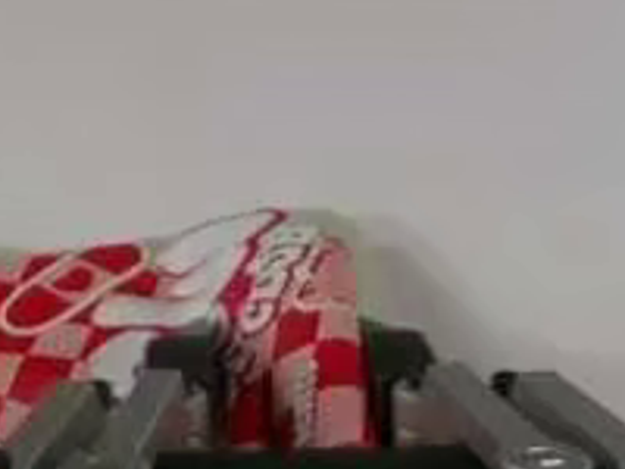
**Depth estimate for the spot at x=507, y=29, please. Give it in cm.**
About 33.3 centimeters.

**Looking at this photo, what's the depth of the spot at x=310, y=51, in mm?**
Looks like 353 millimeters.

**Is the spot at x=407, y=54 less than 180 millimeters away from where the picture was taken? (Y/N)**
N

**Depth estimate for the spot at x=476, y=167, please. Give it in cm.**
It's roughly 28.4 centimeters from the lens.

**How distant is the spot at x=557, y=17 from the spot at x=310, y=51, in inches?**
approx 3.3 inches

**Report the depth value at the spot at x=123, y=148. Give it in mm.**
338 millimeters.

